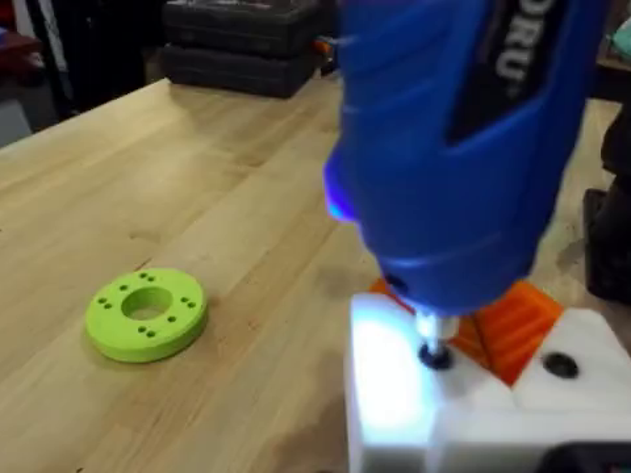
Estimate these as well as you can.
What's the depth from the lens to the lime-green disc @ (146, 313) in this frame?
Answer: 38.6 cm.
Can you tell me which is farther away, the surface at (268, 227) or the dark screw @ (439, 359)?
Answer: The surface at (268, 227).
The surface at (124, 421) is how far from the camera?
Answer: 31.3 cm.
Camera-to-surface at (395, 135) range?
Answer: 10.7 cm.
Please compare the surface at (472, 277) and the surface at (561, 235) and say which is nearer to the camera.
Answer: The surface at (472, 277).
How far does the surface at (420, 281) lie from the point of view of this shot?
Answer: 12.7 cm.
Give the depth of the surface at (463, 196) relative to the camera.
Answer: 10.8 cm.
